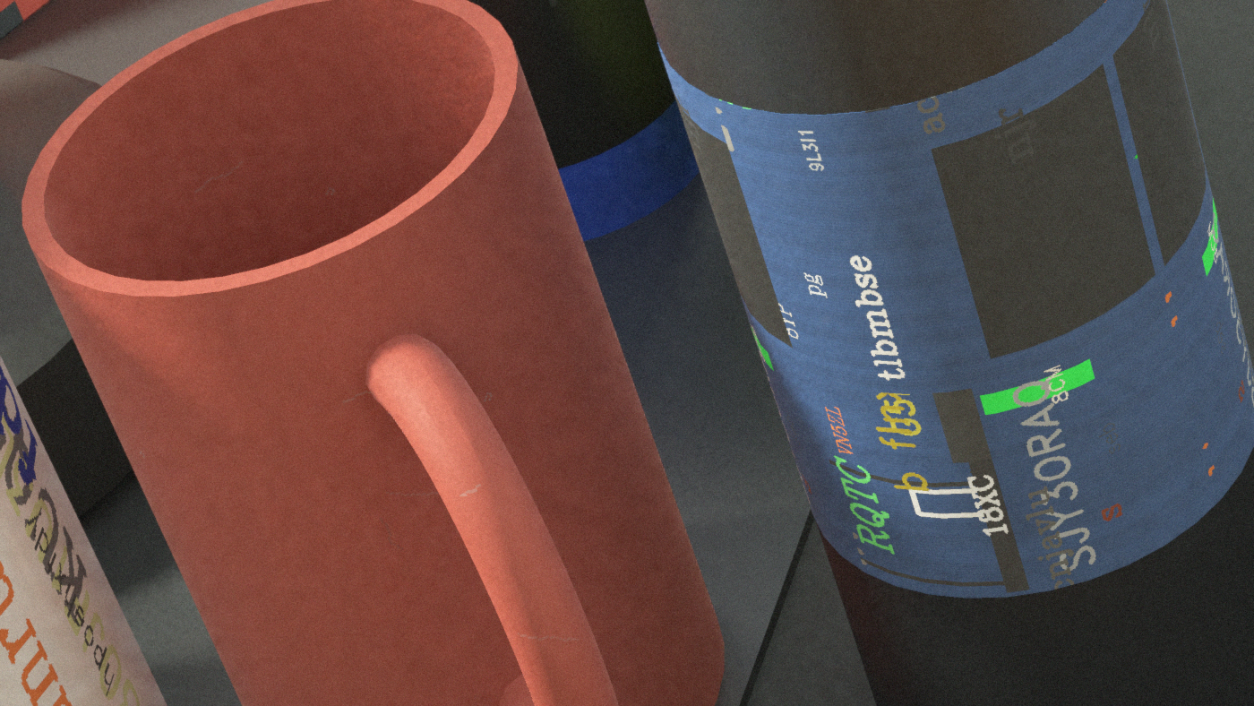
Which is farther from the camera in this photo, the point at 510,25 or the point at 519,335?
the point at 510,25

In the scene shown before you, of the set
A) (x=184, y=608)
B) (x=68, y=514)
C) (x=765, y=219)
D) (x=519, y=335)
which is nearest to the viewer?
(x=765, y=219)

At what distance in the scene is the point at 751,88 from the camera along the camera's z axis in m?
0.441

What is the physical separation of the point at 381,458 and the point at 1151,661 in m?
0.101

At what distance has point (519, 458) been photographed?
19.35 inches

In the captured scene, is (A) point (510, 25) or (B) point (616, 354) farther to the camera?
(A) point (510, 25)

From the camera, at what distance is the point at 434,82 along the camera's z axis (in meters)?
0.517

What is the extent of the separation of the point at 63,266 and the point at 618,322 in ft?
0.499

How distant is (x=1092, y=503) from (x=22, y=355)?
19.6 centimetres

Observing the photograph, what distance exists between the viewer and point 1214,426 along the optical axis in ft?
1.567

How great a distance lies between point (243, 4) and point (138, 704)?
0.232 m

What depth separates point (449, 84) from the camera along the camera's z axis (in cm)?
51.6

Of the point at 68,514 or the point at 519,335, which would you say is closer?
the point at 519,335

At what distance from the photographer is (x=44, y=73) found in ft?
2.166

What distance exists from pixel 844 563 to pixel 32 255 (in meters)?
0.176

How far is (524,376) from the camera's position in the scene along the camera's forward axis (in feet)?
1.602

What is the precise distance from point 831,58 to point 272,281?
7.8 centimetres

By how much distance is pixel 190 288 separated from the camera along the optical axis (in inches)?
18.44

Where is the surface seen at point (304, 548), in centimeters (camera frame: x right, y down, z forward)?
(-4.1, 2.5, 49.1)

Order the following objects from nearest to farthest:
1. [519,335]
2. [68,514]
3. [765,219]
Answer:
[765,219] < [519,335] < [68,514]

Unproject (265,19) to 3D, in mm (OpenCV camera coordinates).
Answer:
(-49, -45, 517)

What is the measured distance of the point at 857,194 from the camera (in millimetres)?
444

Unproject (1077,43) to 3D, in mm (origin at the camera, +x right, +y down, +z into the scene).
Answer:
(52, -35, 438)
